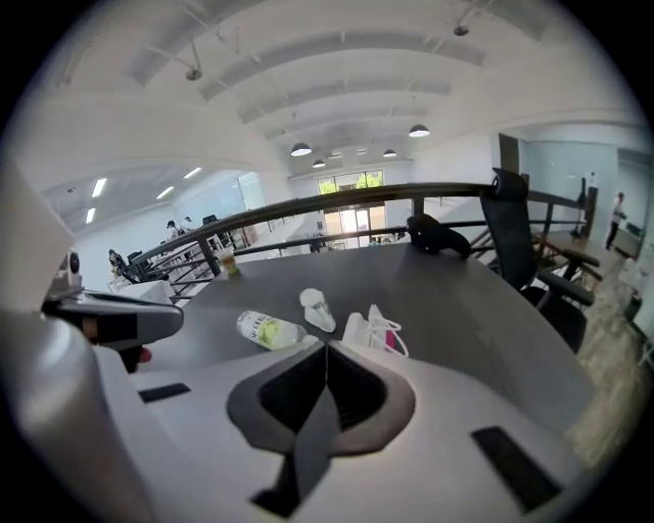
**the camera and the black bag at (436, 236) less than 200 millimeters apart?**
no

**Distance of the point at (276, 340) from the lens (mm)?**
261 millimeters, roughly.

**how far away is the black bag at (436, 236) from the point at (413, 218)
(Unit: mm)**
It's about 132 millimeters.

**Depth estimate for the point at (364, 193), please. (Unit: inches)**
Depth: 28.0 inches.

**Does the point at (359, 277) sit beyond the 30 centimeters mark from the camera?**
yes

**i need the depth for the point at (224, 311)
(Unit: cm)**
Maybe 45.2 centimeters.

